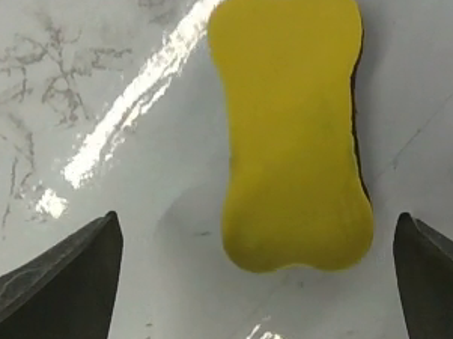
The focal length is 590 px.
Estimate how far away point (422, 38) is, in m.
0.158
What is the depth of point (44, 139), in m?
0.175
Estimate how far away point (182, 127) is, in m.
0.169
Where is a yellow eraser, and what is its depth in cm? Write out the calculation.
Pixel: (286, 51)
Opposite edges: (230, 133), (353, 126)
Size in pixels = √((353 − 230)² + (133 − 126)²) = 123 px
True size ≈ 3.1 cm
Depth = focal length × true size ÷ size in pixels = 590 × 3.1 ÷ 123 = 14.9 cm
